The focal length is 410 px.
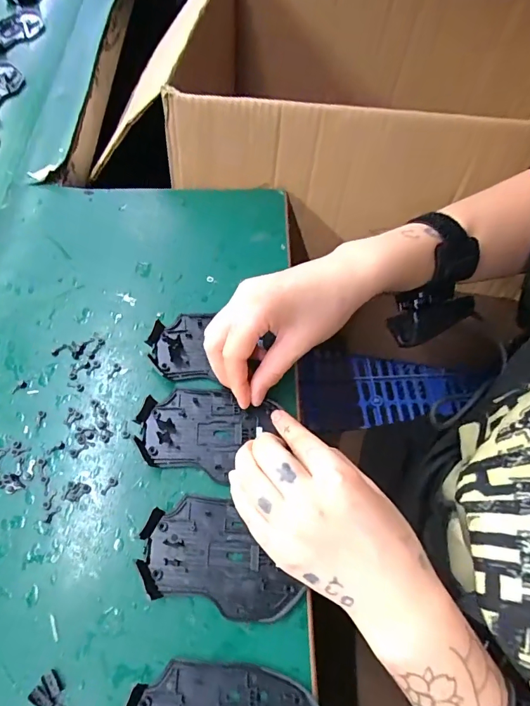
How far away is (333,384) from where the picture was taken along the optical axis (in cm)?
73.3

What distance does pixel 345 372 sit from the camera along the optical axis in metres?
0.740

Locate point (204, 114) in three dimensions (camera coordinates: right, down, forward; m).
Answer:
(-0.066, -0.229, 0.430)

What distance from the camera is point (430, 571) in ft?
0.771

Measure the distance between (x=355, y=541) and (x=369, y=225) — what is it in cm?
36.5

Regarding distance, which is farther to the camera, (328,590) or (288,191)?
(288,191)

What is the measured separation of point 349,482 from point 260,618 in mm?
107

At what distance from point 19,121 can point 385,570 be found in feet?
2.066

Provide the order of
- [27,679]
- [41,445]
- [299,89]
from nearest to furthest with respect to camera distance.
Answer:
[27,679]
[41,445]
[299,89]

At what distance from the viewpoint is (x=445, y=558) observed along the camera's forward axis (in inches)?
13.12

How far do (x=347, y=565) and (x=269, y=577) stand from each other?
60mm

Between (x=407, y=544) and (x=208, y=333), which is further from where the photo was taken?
(x=208, y=333)

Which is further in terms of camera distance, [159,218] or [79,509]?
[159,218]

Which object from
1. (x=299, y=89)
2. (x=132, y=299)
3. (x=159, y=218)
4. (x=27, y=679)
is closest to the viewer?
(x=27, y=679)

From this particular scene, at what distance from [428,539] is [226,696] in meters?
0.215

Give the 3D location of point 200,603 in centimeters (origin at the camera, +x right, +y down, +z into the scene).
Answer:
(-4.4, 16.6, 24.4)

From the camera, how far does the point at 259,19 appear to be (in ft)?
2.314

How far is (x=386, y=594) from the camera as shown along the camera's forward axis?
0.223m

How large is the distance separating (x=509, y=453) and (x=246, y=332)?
0.183 meters

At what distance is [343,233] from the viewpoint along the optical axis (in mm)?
502

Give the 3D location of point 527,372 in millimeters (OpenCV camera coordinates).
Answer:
(197, 20, 338)

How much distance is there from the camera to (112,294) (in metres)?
0.378

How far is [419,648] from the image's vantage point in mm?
218
